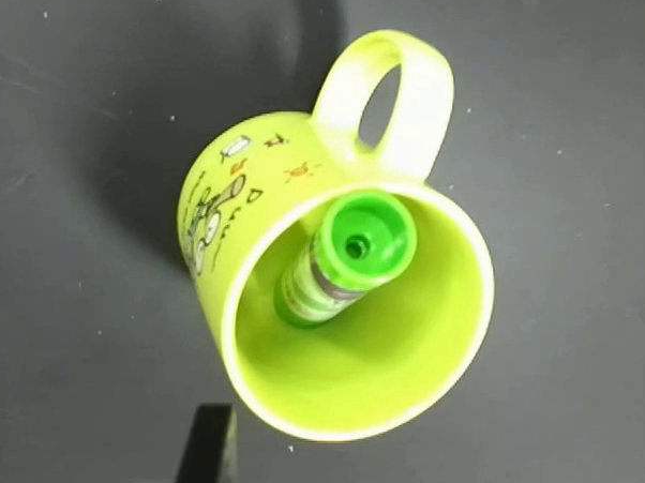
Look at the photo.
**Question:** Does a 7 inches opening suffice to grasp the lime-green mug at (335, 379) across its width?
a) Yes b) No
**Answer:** a

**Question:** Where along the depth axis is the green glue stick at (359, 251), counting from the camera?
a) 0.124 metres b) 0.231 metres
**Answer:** b

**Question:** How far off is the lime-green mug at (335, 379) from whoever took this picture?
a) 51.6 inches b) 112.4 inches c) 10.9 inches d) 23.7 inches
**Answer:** c

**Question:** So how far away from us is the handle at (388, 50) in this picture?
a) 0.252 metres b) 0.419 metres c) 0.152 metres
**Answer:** a

